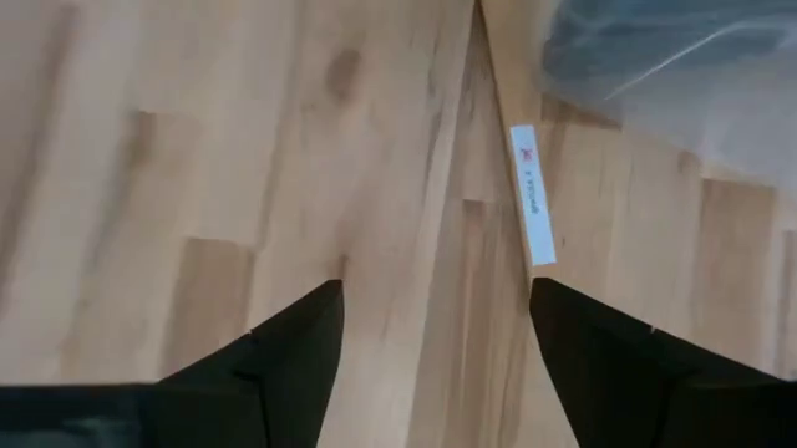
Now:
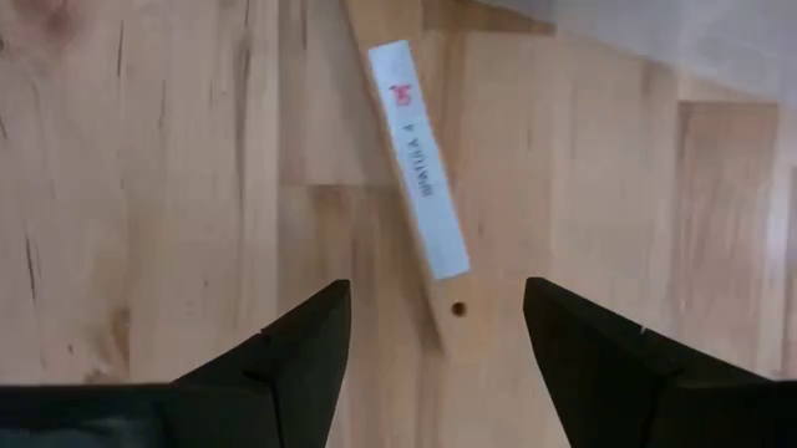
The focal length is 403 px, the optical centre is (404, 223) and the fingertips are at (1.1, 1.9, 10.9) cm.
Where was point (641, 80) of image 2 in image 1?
[678, 163]
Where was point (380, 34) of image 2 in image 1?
[517, 119]
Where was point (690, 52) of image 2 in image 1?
[712, 149]
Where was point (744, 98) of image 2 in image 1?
[749, 182]
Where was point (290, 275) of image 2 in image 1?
[444, 252]
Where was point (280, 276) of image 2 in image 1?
[438, 250]
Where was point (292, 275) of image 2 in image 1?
[444, 252]
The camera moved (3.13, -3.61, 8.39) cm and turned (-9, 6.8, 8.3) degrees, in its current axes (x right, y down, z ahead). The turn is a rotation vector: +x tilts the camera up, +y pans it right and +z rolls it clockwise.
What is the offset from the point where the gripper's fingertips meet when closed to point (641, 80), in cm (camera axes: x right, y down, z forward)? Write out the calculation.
In image 1: (678, 163)
Lens distortion: small
With the camera's turn undone = (678, 163) rotated by (9, -6.8, -8.3) degrees = (607, 68)
Disparity in x = 607 - 641 = -34 px
Pixels from centre = 607 - 404 = 203 px
Depth = (focal length * move right - pixels from centre * move ahead) / disparity = (403 * 3.13 - 203 * 8.39) / (-34) = (1261.39 - 1703.17) / (-34) = -441.78 / (-34) = 13.0 cm
Right of the camera ≈ 7.8 cm
Down from the camera ≈ -4.7 cm
Offset = (right, down, depth) - fingertips = (7.8, -4.7, 13.0) - (1.1, 1.9, 10.9) = (6.7, -6.6, 2.1) cm
Between the fingers? no
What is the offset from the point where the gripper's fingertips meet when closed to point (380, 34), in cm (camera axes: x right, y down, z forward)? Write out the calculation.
In image 1: (517, 119)
Lens distortion: small
With the camera's turn undone = (517, 119) rotated by (9, -6.8, -8.3) degrees = (451, 39)
Disparity in x = 451 - 380 = 71 px
Pixels from centre = 451 - 404 = 47 px
Depth = (focal length * move right - pixels from centre * move ahead) / disparity = (403 * 3.13 - 47 * 8.39) / 71 = (1261.39 - 394.33) / 71 = 867.06 / 71 = 12.2 cm
Right of the camera = (x - centre x) * depth / focal length = (380 - 404) * 12.2 / 403 = -0.7 cm
Down from the camera = (y - centre y) * depth / focal length = (34 - 223) * 12.2 / 403 = -5.7 cm
Offset = (right, down, depth) - fingertips = (-0.7, -5.7, 12.2) - (1.1, 1.9, 10.9) = (-1.8, -7.6, 1.3) cm
Between the fingers? no
